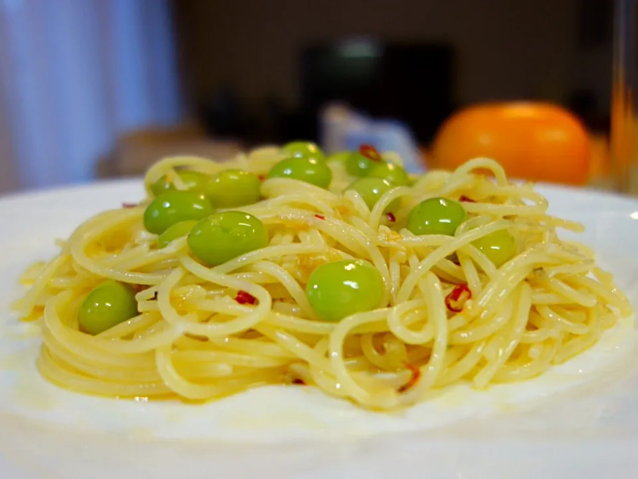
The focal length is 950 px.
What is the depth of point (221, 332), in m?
0.24
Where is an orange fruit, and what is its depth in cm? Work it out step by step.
Pixel: (517, 140)
Edges: (437, 132), (589, 148)
Apparent span = √((589 − 437)² + (148 − 132)²) = 153 px
Actual span ≈ 6.1 cm
Depth = focal length × actual span / apparent span = 950 × 6.1 / 153 = 37.9 cm
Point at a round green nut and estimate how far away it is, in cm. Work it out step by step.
Pixel: (226, 237)
Edges: (188, 245), (265, 228)
Apparent span = √((265 − 188)² + (245 − 228)²) = 79 px
Actual span ≈ 2.0 cm
Depth = focal length × actual span / apparent span = 950 × 2.0 / 79 = 24.1 cm
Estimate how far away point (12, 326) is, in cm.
25.8
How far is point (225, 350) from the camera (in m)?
0.24
